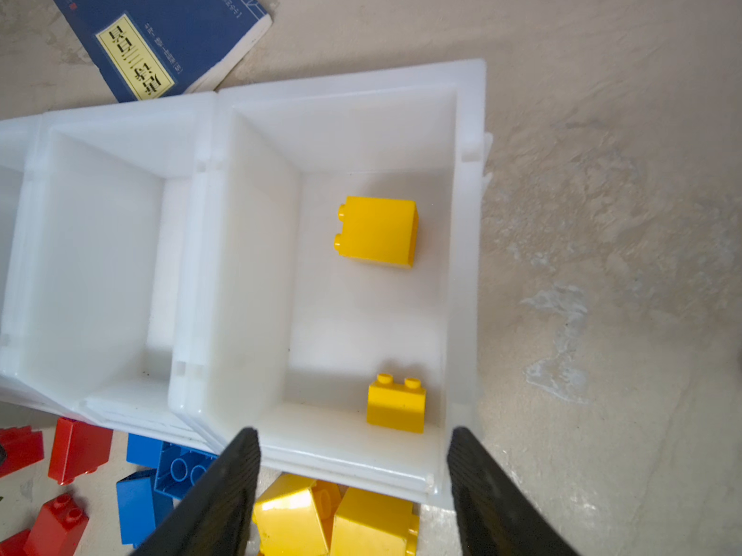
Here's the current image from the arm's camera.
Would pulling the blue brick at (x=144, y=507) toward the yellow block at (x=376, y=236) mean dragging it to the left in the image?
No
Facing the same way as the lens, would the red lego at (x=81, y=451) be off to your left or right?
Left
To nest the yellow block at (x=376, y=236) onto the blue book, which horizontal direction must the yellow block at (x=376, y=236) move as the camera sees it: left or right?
Left
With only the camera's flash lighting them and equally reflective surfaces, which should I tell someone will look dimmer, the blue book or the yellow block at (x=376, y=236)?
The blue book
